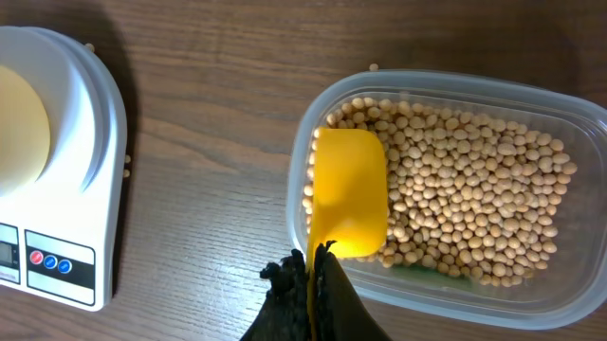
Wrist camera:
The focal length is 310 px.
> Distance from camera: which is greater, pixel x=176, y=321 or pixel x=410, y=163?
Pixel x=176, y=321
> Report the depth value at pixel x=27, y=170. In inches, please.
8.1in
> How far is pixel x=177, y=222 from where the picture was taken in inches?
10.0in
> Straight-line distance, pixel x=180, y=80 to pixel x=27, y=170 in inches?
4.8in
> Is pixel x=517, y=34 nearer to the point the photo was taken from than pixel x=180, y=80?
Yes
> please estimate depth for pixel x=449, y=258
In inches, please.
7.0in
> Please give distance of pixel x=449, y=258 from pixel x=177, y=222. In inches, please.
8.0in
